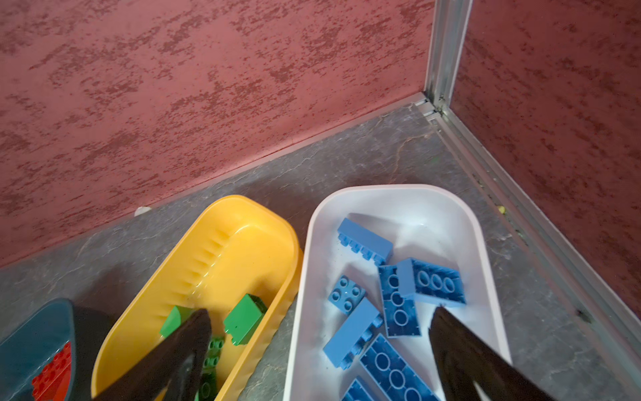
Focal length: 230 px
Cropping away the half of the image with the part of the white container @ 419,216, which half would be kept, right or left? Format: JSON
Answer: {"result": "left"}
Swinging the camera right or left would put the white container @ 419,216 farther from the centre of view. Which is it? Format: JSON
Answer: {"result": "left"}
